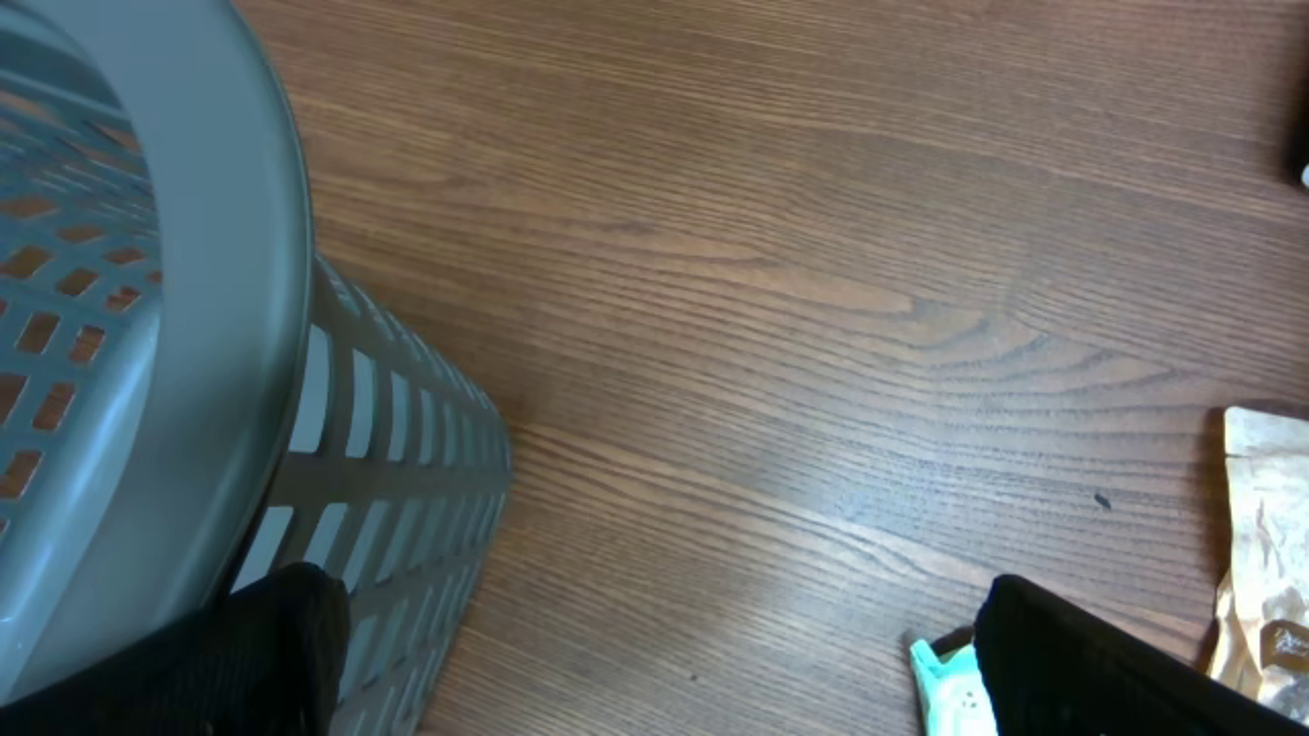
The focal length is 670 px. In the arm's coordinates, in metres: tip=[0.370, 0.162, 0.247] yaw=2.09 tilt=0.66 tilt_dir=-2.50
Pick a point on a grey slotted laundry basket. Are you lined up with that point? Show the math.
Grey slotted laundry basket: at (234, 409)
Spot straight below the gripper: (698, 533)
Offset right in the picture ~ -0.050 m
Offset up in the picture ~ 0.025 m
Picture right, in the arm's axes = (cos(yaw), sin(yaw)) = (cos(2.09), sin(2.09)) = (-0.496, 0.868)
Picture up, in the arm's axes = (-sin(yaw), cos(yaw)) = (-0.868, -0.496)
Move = offset right * picture right + offset up * picture up = -0.050 * (-0.496, 0.868) + 0.025 * (-0.868, -0.496) = (0.003, -0.056) m
Target = tip + move = (0.370, 0.162) + (0.003, -0.056) = (0.373, 0.106) m
Length of the move = sqrt(0.003**2 + (-0.056)**2) = 0.056 m
Lined up (within 0.02 m)? 0.056 >= 0.02, so no
